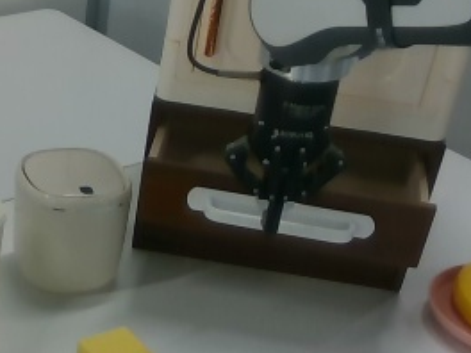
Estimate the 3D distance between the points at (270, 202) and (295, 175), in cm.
4.0
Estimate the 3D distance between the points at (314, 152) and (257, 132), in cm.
6.3
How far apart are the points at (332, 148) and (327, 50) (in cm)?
23.7
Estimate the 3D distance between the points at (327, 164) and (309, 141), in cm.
3.3
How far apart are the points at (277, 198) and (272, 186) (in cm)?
2.7
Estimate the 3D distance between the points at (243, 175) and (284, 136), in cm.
5.6
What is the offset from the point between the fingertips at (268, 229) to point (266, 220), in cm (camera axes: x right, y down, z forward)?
-0.5, -0.8, -1.8
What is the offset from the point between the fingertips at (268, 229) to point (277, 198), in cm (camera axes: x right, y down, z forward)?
0.6, -3.0, -1.9
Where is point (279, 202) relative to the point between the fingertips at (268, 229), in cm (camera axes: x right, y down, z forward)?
0.7, -2.6, -2.4
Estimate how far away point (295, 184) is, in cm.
109.5
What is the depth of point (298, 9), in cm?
84.6
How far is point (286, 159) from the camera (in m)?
1.08
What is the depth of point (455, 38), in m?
0.75
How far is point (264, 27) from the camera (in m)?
0.88
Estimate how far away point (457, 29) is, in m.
0.75
